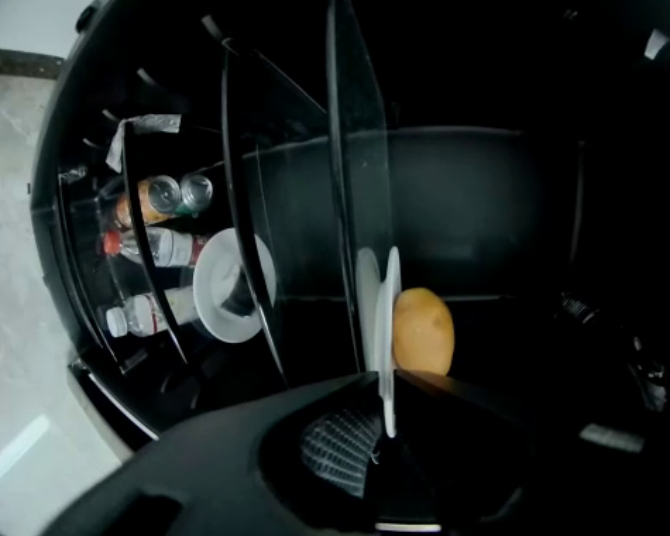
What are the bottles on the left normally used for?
They are normally used for holding drinks.
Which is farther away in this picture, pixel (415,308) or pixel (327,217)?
pixel (327,217)
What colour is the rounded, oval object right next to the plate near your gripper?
Yellowish orange
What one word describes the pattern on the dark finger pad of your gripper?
Grid
